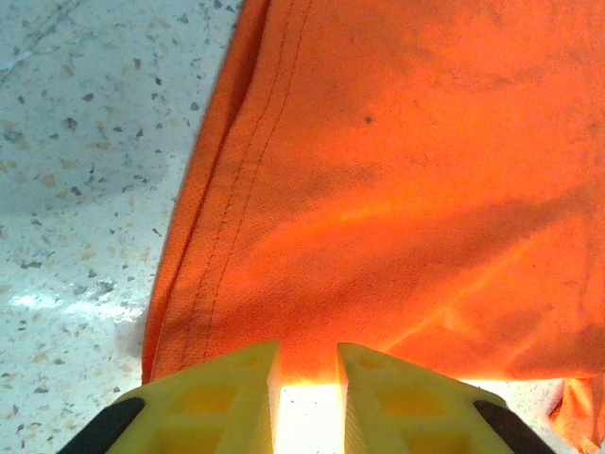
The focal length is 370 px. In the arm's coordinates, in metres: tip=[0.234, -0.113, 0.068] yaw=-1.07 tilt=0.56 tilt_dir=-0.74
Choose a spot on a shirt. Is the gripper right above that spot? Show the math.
Shirt: pixel (396, 188)
Where the gripper would land: (234, 279)
Gap right in the picture ≈ 0.079 m
Gap up in the picture ≈ 0.027 m
Picture right, in the arm's axes = (cos(yaw), sin(yaw)) = (cos(-1.07), sin(-1.07)) = (0.480, -0.877)
Picture up, in the arm's axes = (-sin(yaw), cos(yaw)) = (0.877, 0.480)
Move = gap right × picture right + gap up × picture up = 0.079 × (0.480, -0.877) + 0.027 × (0.877, 0.480) = (0.062, -0.056) m
Target = tip + move = (0.234, -0.113) + (0.062, -0.056) = (0.296, -0.169) m
Distance to move = √(0.062² + (-0.056)²) = 0.084 m
Lined up (within 0.02 m)? 0.084 ≥ 0.02, so no
